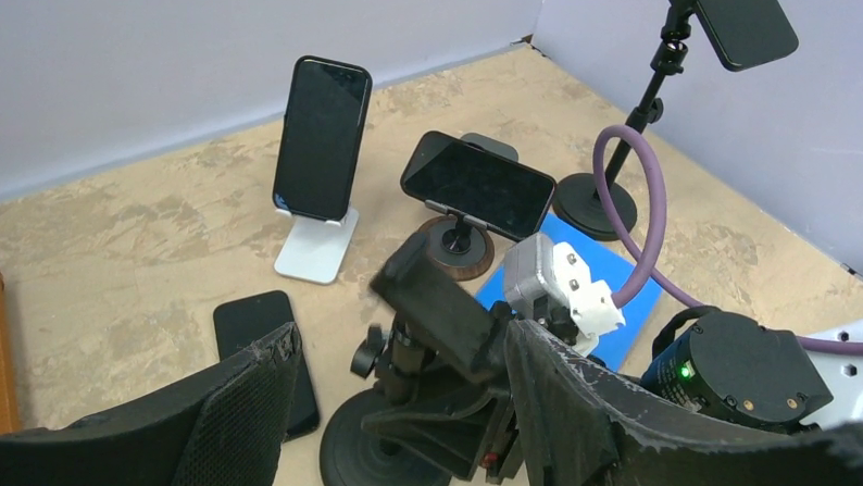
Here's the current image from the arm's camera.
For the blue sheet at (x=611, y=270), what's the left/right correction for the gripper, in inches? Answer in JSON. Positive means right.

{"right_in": 8.2}

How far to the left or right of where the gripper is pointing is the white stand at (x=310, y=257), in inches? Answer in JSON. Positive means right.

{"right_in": -5.0}

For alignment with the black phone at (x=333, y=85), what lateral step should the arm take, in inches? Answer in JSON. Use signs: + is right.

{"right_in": -3.6}

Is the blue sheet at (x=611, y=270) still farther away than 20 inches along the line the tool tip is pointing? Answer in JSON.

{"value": false}

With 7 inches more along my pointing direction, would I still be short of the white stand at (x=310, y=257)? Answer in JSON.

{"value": true}

